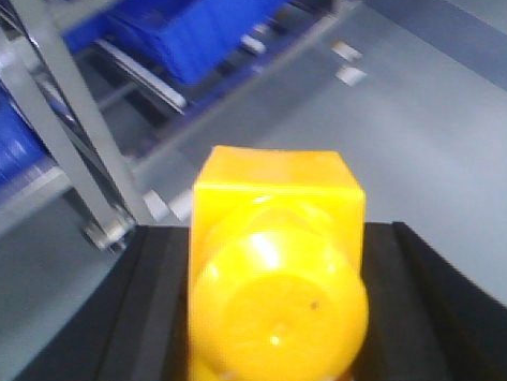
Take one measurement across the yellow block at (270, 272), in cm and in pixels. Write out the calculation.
Actual size: about 2.9 cm
Edges: (189, 270), (362, 275)
Apparent size = sqrt((362 - 189)^2 + (275 - 270)^2) = 173 px
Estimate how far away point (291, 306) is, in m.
0.08
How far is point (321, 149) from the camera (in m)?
1.40
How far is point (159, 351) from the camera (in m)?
0.08
